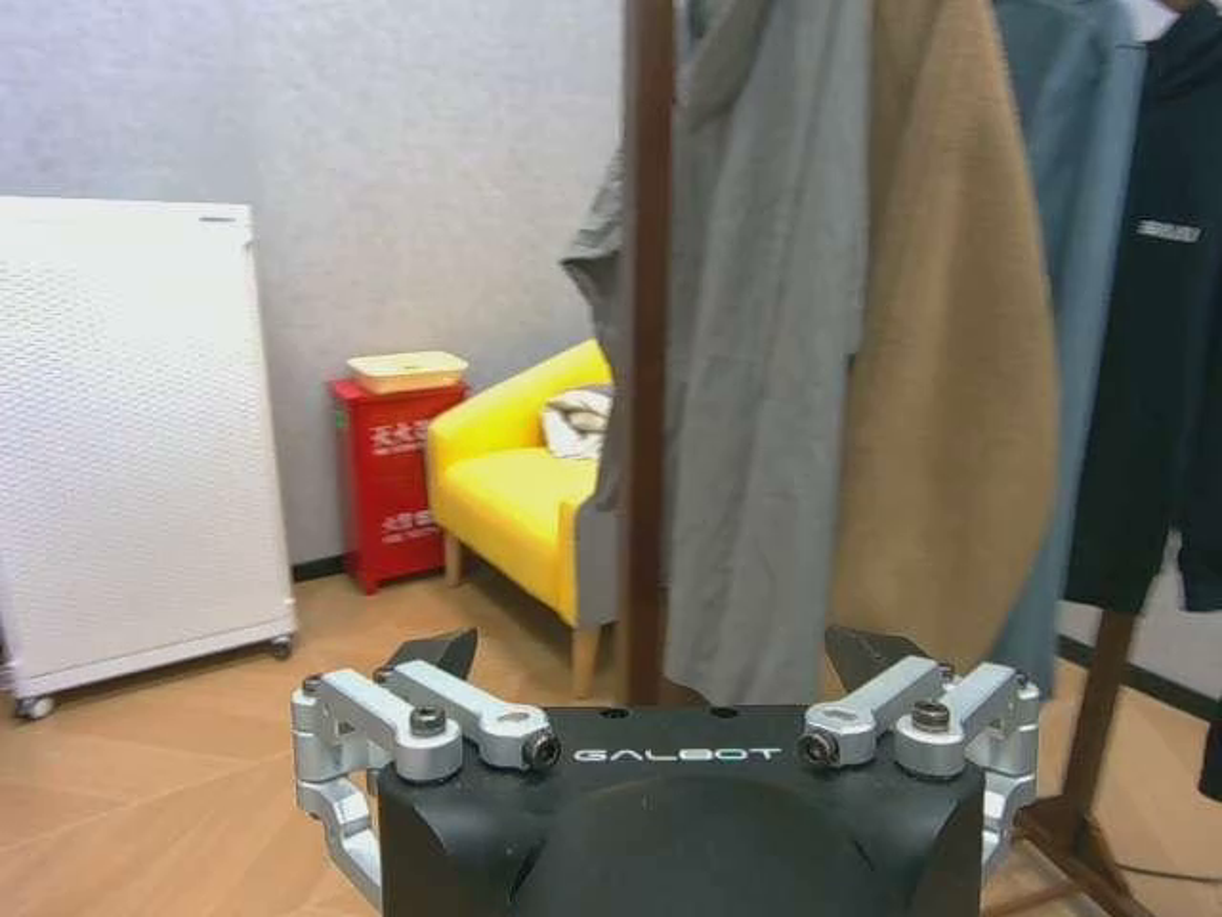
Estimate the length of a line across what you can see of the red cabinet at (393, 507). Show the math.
True span ≈ 54.1 cm
Endpoints: (391, 578), (397, 395)
Apparent span = √((397 - 391)² + (578 - 395)²) = 183 px
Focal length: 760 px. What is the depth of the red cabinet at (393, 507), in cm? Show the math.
Depth = focal length · true span / apparent span = 760 · 54.1 / 183 = 224.7 cm
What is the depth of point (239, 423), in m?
1.661
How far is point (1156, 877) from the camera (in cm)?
123.5
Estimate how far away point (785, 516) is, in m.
0.425
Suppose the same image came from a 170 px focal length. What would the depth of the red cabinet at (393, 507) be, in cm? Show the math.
Depth = focal length · true span / apparent span = 170 · 54.1 / 183 = 50.3 cm
